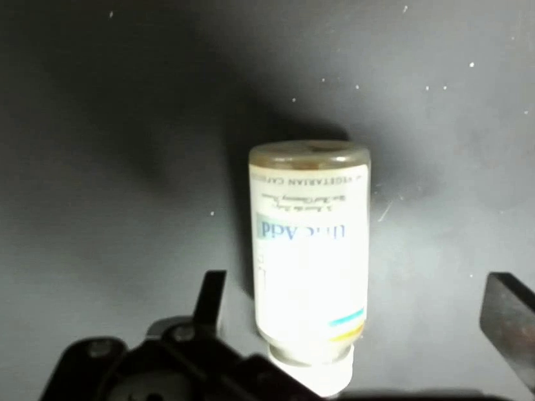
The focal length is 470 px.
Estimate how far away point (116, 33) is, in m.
0.201
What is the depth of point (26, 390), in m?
0.250
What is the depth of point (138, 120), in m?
0.212
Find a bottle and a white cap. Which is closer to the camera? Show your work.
Bottle: pixel (311, 251), depth ≈ 18.3 cm
White cap: pixel (329, 374), depth ≈ 20.8 cm
Compare the depths: 18.3 < 20.8
Closer to the camera: bottle
